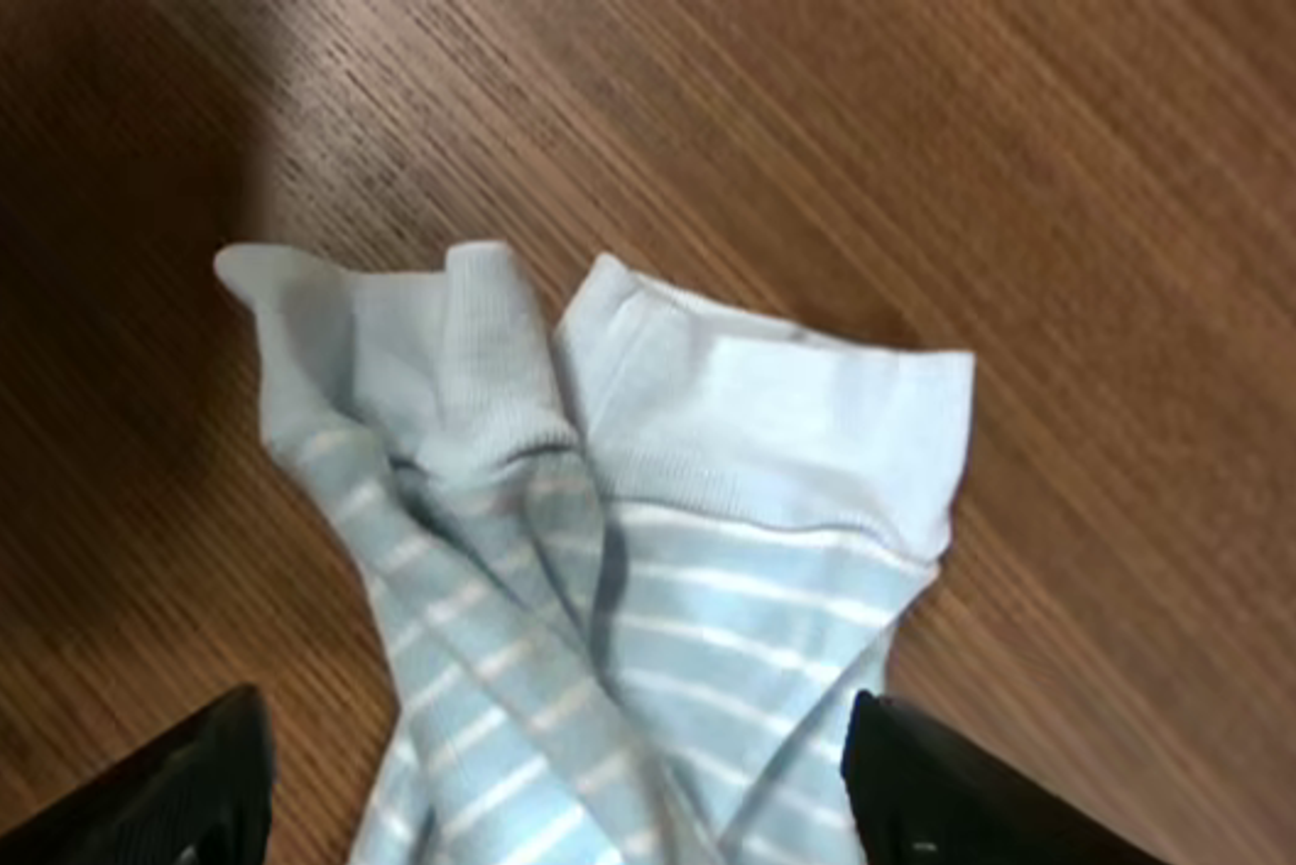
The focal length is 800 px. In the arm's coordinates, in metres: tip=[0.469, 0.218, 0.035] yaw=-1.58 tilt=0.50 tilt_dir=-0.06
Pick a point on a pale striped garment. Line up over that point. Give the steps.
Pale striped garment: at (630, 498)
Going straight down, the gripper lands at: (572, 676)
Error right in the picture ≈ 0.010 m
Error up in the picture ≈ 0.028 m
Picture right, in the arm's axes = (cos(yaw), sin(yaw)) = (cos(-1.58), sin(-1.58)) = (-0.009, -1.000)
Picture up, in the arm's axes = (-sin(yaw), cos(yaw)) = (1.000, -0.009)
Move = error right × picture right + error up × picture up = 0.010 × (-0.009, -1.000) + 0.028 × (1.000, -0.009) = (0.028, -0.010) m
Goal = tip + move = (0.469, 0.218) + (0.028, -0.010) = (0.497, 0.208) m
Distance to move = √(0.028² + (-0.010)²) = 0.030 m
Already lined up (within 0.02 m)? 0.030 ≥ 0.02, so no
